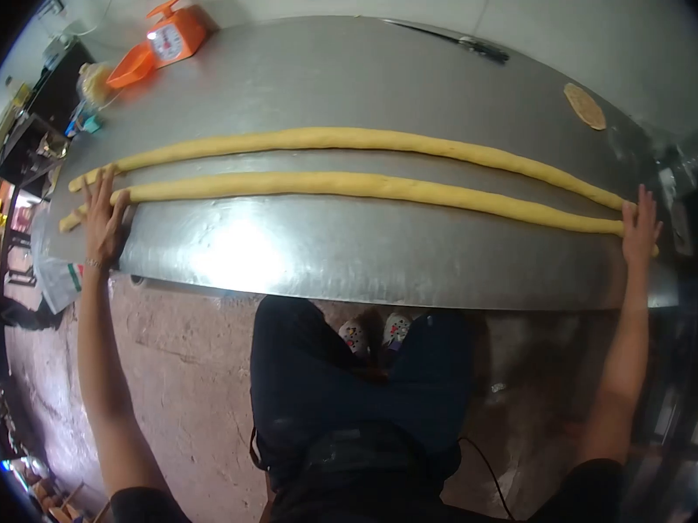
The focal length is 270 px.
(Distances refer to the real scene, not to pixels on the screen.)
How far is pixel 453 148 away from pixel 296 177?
0.217 meters

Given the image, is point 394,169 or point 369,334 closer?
point 394,169

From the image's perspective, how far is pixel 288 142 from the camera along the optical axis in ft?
1.083

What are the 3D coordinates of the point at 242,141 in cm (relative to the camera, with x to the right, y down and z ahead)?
(-15.2, -16.7, 32.8)

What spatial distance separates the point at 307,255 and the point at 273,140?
166mm

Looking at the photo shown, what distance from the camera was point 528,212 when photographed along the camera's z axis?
1.018 ft

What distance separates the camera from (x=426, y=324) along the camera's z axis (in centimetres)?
60.6

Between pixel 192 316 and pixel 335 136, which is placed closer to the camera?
pixel 335 136

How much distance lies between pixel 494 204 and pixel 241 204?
33.6cm

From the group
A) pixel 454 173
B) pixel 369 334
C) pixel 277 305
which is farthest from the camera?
pixel 369 334

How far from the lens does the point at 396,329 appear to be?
1003mm

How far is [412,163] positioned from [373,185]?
78 mm

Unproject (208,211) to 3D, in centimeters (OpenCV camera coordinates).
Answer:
(-19.6, -6.9, 33.2)

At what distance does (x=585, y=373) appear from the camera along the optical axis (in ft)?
3.537

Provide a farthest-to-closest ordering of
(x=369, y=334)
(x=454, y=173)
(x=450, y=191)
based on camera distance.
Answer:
1. (x=369, y=334)
2. (x=454, y=173)
3. (x=450, y=191)

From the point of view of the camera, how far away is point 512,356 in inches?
41.99

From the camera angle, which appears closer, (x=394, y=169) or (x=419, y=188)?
(x=419, y=188)

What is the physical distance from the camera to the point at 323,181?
0.314 m

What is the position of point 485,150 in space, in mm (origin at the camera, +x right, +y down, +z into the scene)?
(194, -162, 326)

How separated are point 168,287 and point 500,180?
52.95 inches

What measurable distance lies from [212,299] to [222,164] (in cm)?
88.7

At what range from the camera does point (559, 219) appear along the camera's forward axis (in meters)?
0.310

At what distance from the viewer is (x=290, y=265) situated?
0.320 meters
